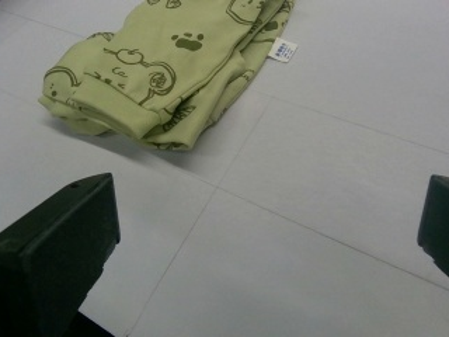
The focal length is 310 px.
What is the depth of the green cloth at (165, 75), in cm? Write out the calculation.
True size ≈ 16.9 cm
Edges: (45, 75), (254, 75)
Size in the image = 254 - 45 = 209 px
Depth = focal length · true size / size in the image = 310 · 16.9 / 209 = 25.1 cm
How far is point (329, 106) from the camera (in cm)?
24.3
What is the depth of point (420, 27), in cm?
27.9
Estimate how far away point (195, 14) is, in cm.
28.2
